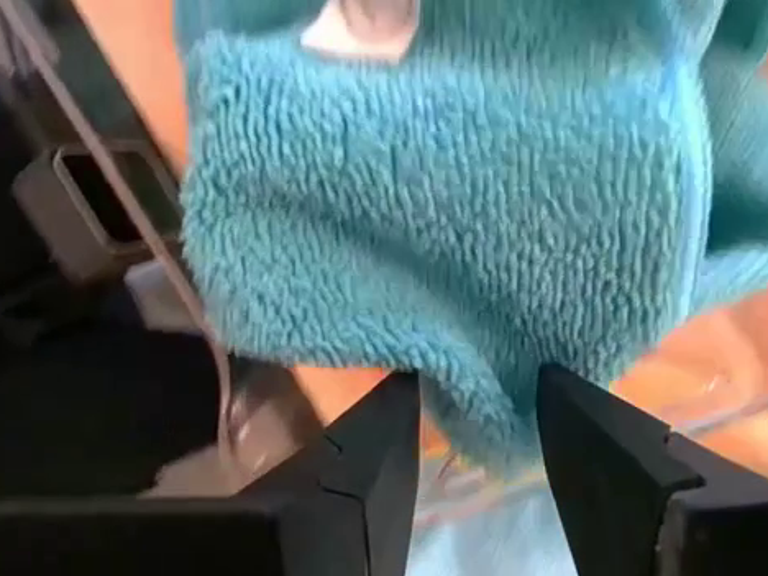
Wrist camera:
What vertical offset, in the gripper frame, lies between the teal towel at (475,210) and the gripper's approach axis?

up 3.6 cm

